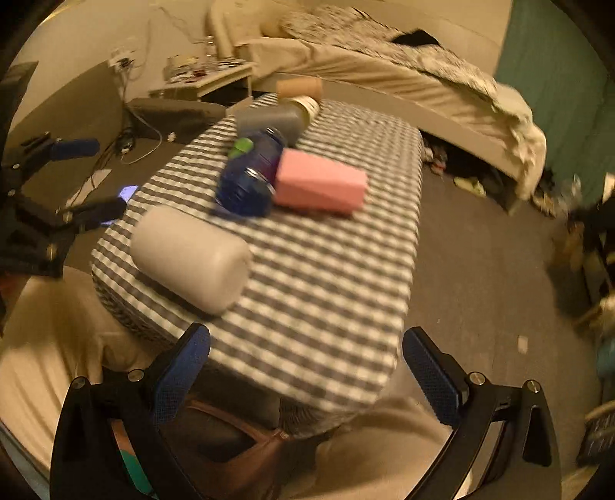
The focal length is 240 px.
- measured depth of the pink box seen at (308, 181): 24 centimetres
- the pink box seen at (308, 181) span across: 6 centimetres
